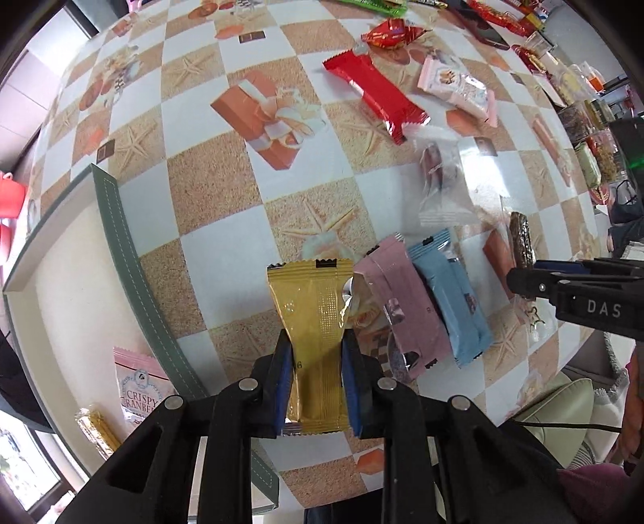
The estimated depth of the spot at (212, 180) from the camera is 15 cm.
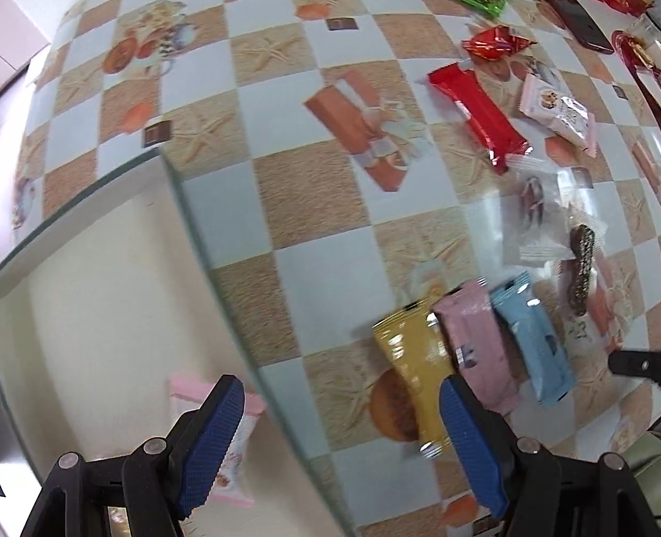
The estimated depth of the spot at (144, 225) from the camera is 19 cm.
